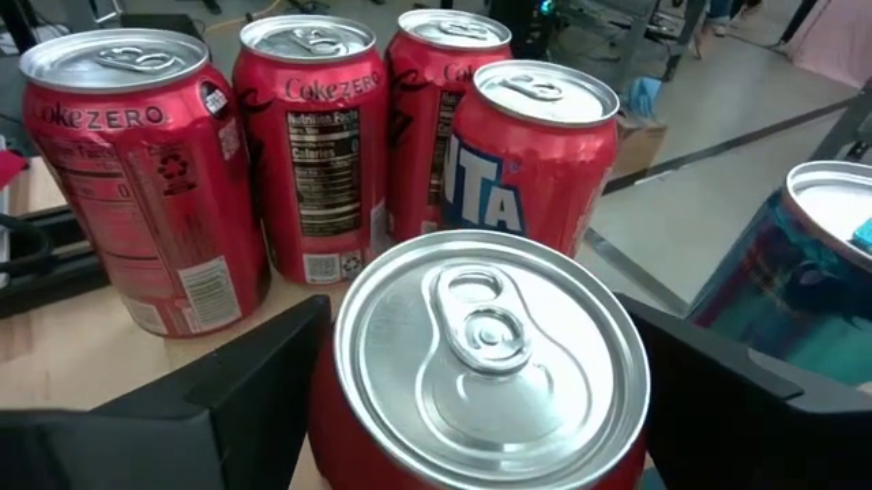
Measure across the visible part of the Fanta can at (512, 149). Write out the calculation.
Physical size ≈ 6.0 cm
Edge pixels: (450, 136), (610, 170)
Apparent size = √((610 - 450)² + (170 - 136)²) = 164 px
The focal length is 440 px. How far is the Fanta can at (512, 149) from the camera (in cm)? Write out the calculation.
Distance from the camera = focal length · physical size / apparent size = 440 · 6.0 / 164 = 16.1 cm
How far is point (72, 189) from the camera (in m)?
0.149
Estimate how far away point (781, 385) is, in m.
0.062
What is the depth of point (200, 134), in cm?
15.1
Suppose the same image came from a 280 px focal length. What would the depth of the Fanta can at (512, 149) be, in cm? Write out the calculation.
Distance from the camera = focal length · physical size / apparent size = 280 · 6.0 / 164 = 10.2 cm
